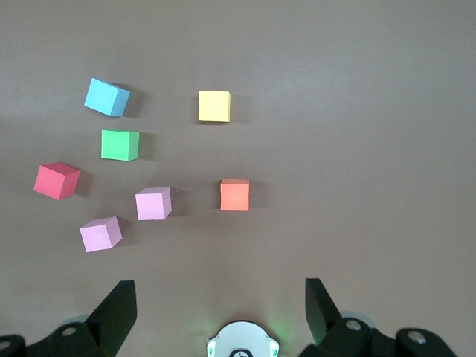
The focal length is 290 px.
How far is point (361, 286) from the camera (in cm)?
72.0
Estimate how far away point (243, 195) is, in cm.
62.5
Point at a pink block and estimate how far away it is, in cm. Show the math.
Position in the image: (56, 178)
Opposite edges: (51, 196), (62, 163)
Size in pixels = √((62 - 51)² + (196 - 163)²) = 35 px
Actual size ≈ 8.2 cm
Distance = focal length · actual size / size in pixels = 290 · 8.2 / 35 = 67.9 cm
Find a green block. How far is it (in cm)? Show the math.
Position in the image: (120, 144)
Opposite edges: (102, 144), (138, 145)
Size in pixels = √((138 - 102)² + (145 - 144)²) = 36 px
Actual size ≈ 7.6 cm
Distance = focal length · actual size / size in pixels = 290 · 7.6 / 36 = 61.2 cm
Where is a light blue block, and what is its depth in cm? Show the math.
Position in the image: (106, 98)
Opposite edges: (102, 112), (111, 84)
Size in pixels = √((111 - 102)² + (112 - 84)²) = 29 px
Actual size ≈ 6.2 cm
Distance = focal length · actual size / size in pixels = 290 · 6.2 / 29 = 62.0 cm
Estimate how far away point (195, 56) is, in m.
0.629
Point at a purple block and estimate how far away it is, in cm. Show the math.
Position in the image: (154, 201)
Opposite edges: (137, 203), (170, 203)
Size in pixels = 170 - 137 = 33 px
Actual size ≈ 7.4 cm
Distance = focal length · actual size / size in pixels = 290 · 7.4 / 33 = 65.0 cm
